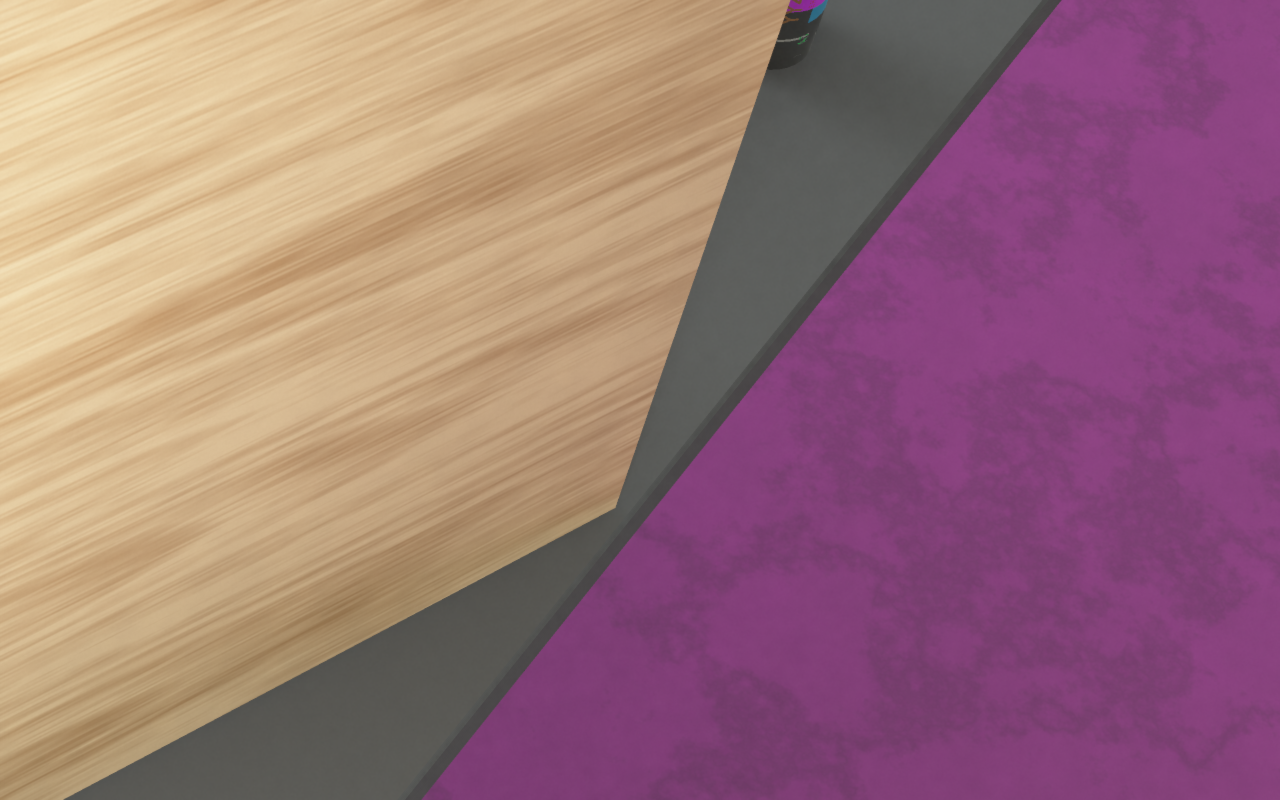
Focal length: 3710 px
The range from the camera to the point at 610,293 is 5 ft.
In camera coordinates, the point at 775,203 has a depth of 6 ft.
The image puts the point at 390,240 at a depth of 4 ft.
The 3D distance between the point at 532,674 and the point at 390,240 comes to 3 ft.
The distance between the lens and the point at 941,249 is 8 ft.
